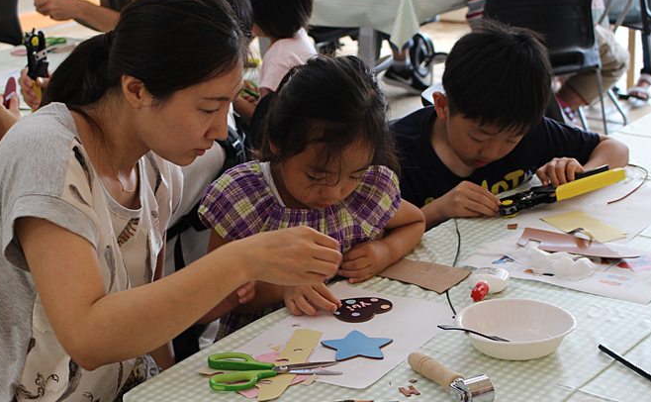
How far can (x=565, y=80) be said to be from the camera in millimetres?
3919

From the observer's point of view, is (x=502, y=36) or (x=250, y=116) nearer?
(x=502, y=36)

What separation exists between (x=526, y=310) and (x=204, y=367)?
499mm

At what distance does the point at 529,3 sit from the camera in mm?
3236

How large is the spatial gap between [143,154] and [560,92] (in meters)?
3.25

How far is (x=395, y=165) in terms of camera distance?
1497mm

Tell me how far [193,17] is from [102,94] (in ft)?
0.72

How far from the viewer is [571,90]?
386 centimetres

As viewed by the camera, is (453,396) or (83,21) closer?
(453,396)

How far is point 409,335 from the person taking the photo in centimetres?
104

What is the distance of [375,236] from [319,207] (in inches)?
5.4

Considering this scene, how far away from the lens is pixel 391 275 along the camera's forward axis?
126 cm

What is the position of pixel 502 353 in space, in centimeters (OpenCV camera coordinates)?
(25, 21, 96)

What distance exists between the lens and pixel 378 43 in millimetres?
4370

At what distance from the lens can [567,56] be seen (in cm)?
336

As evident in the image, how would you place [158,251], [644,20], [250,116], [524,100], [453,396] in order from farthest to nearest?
1. [644,20]
2. [250,116]
3. [524,100]
4. [158,251]
5. [453,396]

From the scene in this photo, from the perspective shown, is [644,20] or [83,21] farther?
[644,20]

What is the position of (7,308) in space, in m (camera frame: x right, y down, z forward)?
(-0.47, 0.16, 0.99)

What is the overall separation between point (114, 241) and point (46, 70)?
124cm

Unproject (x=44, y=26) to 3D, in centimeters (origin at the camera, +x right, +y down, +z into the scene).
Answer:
(-314, -195, 756)

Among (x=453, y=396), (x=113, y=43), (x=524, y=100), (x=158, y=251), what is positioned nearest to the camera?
(x=453, y=396)

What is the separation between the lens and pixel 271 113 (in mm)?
1346

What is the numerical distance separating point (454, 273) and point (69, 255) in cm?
68
